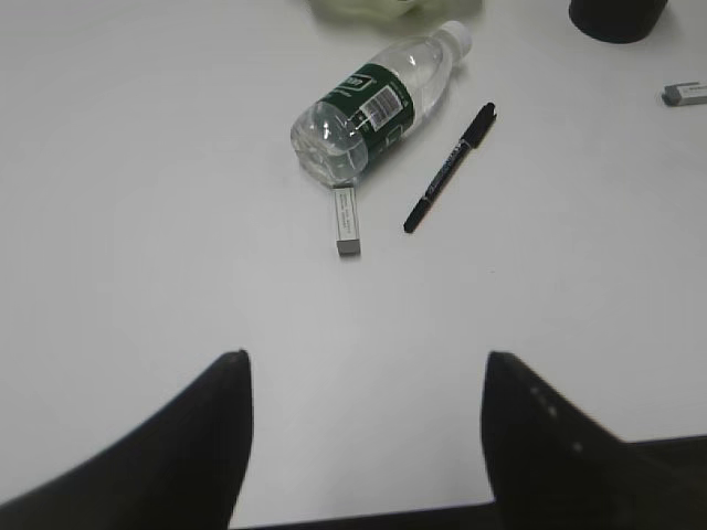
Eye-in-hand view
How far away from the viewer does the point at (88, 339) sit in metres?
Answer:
0.34 m
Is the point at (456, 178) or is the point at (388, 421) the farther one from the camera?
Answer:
the point at (456, 178)
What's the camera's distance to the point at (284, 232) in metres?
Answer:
0.38 m
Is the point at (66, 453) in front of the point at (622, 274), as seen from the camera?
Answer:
yes
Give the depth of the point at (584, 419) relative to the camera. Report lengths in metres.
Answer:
0.09 m
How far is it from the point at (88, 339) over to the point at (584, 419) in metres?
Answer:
0.33 m
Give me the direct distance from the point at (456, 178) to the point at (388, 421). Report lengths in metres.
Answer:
0.19 m
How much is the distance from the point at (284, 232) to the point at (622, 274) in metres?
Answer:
0.23 m
